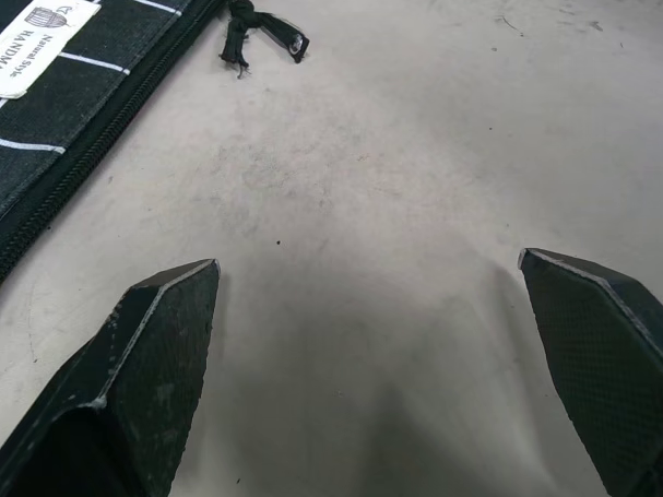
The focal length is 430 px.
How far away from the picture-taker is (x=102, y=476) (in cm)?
5.8

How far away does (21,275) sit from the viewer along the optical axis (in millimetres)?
112

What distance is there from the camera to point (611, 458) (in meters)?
0.07

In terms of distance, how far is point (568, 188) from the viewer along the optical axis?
124mm

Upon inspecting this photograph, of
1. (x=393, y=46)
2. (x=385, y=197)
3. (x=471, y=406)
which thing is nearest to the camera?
(x=471, y=406)

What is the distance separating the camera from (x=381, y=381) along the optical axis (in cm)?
9.7

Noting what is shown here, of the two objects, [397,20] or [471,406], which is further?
[397,20]

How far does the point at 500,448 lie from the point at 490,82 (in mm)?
119

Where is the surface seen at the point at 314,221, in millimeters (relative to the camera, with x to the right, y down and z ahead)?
(-5, -8, 122)

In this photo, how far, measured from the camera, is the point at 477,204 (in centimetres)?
12.2

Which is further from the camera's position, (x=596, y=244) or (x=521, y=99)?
(x=521, y=99)

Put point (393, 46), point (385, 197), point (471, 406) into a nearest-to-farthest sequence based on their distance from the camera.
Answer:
point (471, 406), point (385, 197), point (393, 46)

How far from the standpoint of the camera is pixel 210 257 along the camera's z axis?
11.6 centimetres

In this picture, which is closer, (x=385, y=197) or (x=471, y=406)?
(x=471, y=406)

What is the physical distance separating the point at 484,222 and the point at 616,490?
0.07m

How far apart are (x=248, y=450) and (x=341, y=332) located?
0.03 metres

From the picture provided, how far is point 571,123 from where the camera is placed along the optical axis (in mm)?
139

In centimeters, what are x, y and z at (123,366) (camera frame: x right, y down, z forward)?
(-2.9, 1.6, 6.0)

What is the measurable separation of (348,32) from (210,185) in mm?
89

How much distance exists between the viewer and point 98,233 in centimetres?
11.9

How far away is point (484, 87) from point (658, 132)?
2.19 inches

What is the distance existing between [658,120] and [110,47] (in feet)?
0.60

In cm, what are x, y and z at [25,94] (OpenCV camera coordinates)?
(-9.4, -4.7, 13.1)
